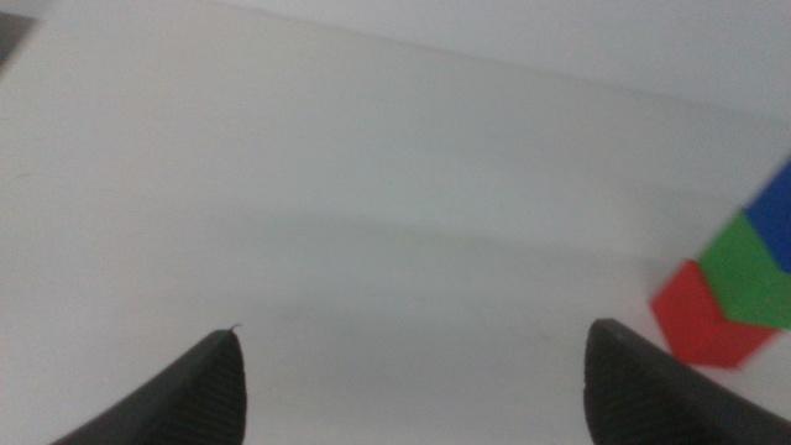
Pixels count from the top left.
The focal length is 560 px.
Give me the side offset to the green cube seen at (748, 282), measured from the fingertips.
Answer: Right: 20.3 centimetres.
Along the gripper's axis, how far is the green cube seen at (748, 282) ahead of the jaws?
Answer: 19.4 centimetres.
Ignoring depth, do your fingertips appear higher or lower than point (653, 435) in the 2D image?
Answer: Higher.
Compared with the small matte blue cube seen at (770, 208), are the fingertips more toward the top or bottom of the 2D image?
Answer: Bottom.
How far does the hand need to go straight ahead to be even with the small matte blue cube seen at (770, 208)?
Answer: 19.3 centimetres.
